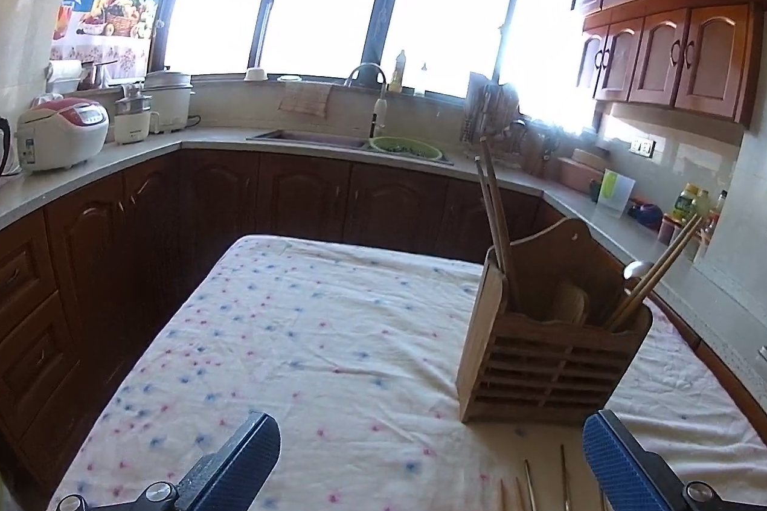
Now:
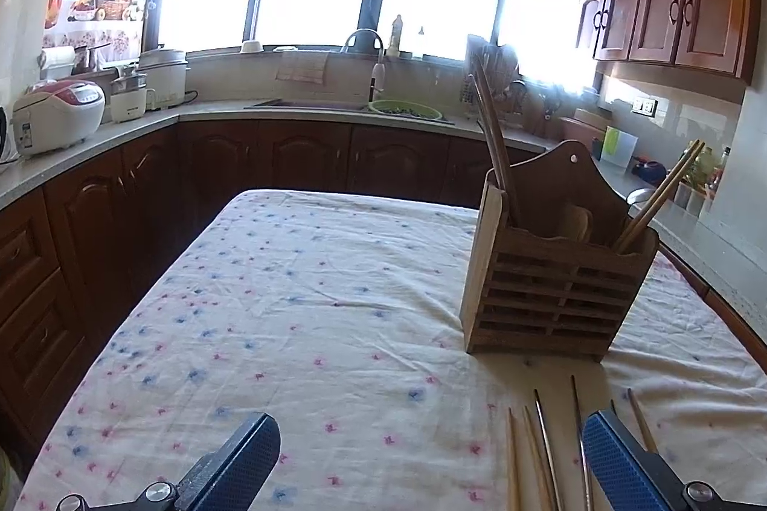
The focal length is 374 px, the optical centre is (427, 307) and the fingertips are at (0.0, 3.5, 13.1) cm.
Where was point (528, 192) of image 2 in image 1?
[526, 271]
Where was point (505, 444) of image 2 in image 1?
out of view
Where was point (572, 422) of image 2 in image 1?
[559, 491]
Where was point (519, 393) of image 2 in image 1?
[511, 464]
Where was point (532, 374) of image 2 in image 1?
[524, 443]
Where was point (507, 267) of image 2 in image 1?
[503, 348]
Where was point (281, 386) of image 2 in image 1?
[285, 456]
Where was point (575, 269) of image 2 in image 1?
[569, 349]
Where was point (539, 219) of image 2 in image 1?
[536, 297]
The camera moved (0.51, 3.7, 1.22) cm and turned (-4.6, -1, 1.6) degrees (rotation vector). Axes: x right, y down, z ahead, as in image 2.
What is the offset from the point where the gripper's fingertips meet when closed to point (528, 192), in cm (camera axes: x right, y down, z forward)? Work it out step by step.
Match in image 1: (526, 271)
Lens distortion: too large to triangulate
Depth ≈ 29.6 cm
Right of the camera ≈ 8.4 cm
Down from the camera ≈ -9.7 cm
From the fingertips = (right, down, depth) - fingertips = (8.4, -9.7, 29.6) - (0.0, 3.5, 13.1) = (8.4, -13.2, 16.5) cm
Is that point where the fingertips would close? no
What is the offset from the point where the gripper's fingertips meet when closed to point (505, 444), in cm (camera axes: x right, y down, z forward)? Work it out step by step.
Match in image 1: out of view, so can't triangulate
Depth ≈ 24.0 cm
Right of the camera ≈ 5.4 cm
Down from the camera ≈ 9.4 cm
From the fingertips = (right, down, depth) - fingertips = (5.4, 9.4, 24.0) - (0.0, 3.5, 13.1) = (5.4, 5.9, 10.9) cm
Is that point where the fingertips would close? no
